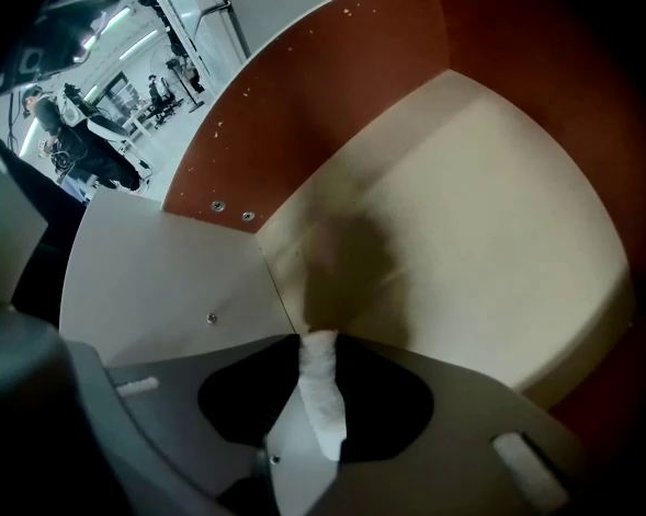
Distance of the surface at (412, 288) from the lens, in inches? 3.8
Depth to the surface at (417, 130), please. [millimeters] 96
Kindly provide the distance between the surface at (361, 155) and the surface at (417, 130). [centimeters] 4.8
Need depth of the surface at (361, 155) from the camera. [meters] 0.119
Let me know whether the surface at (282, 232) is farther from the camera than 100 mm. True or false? True.
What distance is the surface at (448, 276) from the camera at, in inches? 3.4
